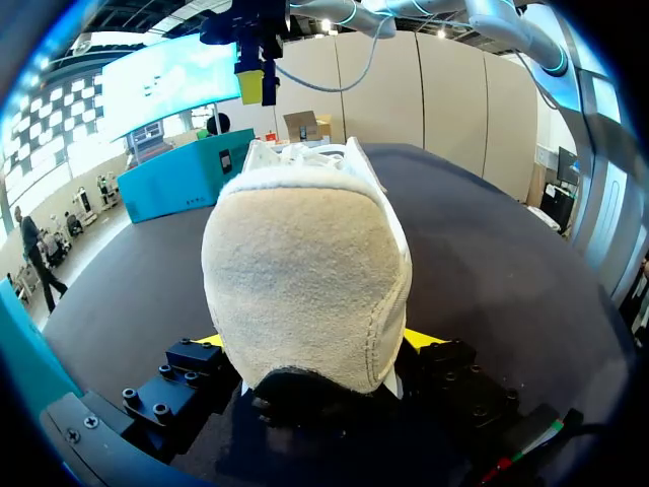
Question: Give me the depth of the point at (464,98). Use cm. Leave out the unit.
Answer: 141.9

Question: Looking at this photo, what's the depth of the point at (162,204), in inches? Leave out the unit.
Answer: 15.2

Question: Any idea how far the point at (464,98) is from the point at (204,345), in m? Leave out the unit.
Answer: 2.559

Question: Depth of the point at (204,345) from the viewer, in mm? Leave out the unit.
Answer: 70

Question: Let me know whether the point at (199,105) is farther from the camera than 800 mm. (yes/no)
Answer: yes

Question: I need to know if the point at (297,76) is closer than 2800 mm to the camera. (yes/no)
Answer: yes

